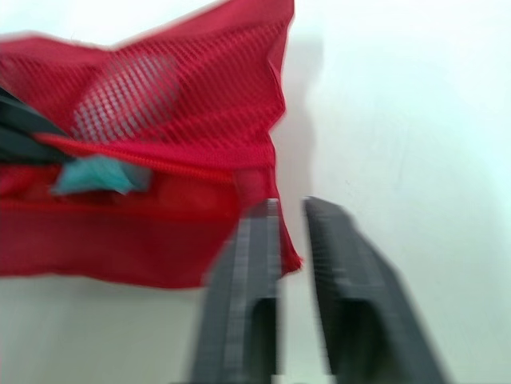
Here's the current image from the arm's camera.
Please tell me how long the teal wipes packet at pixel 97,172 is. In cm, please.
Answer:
approx. 4.6 centimeters
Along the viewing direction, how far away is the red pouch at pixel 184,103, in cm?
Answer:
approx. 15.8 centimeters
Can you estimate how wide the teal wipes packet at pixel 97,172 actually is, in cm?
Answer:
approx. 1.7 centimeters
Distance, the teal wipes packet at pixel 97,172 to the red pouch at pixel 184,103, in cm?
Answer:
approx. 5.4 centimeters
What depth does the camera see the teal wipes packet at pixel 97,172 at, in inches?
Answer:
approx. 5.8 inches
